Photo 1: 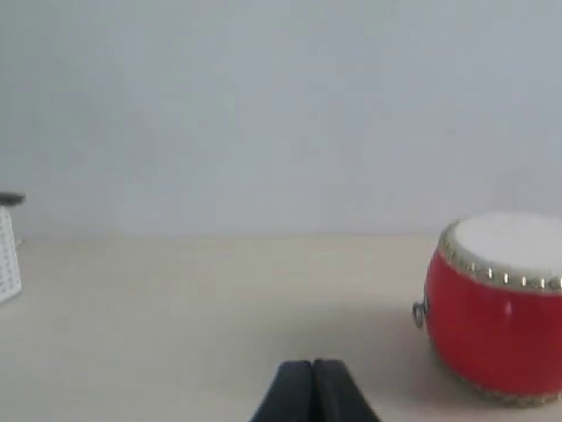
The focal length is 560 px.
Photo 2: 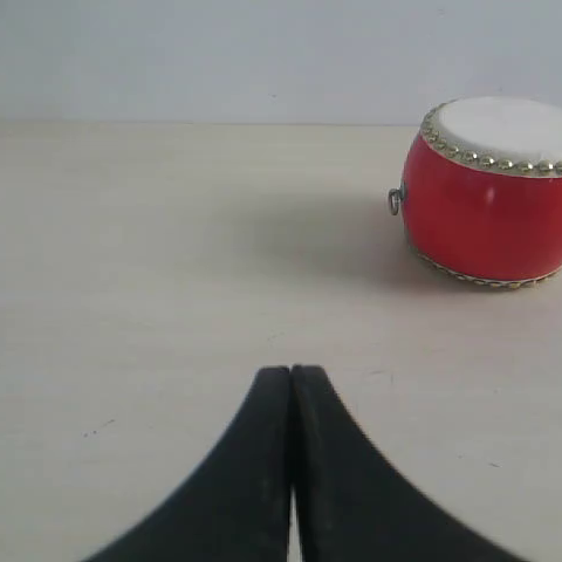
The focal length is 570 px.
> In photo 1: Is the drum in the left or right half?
right
